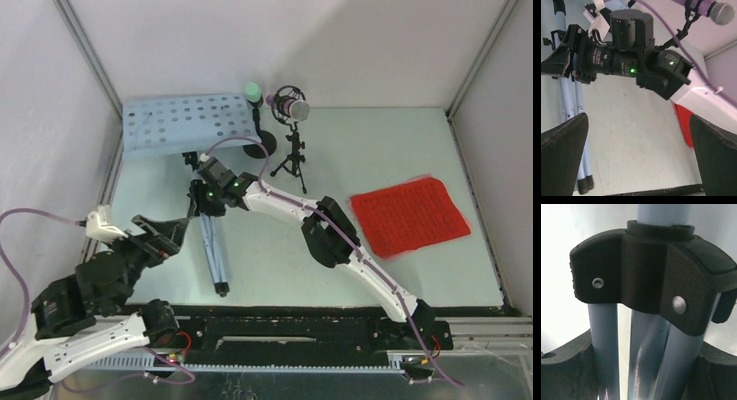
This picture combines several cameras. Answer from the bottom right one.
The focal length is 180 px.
The separation between the fingertips and the folded tripod legs seen at (649, 346) measures seventy-one millimetres.
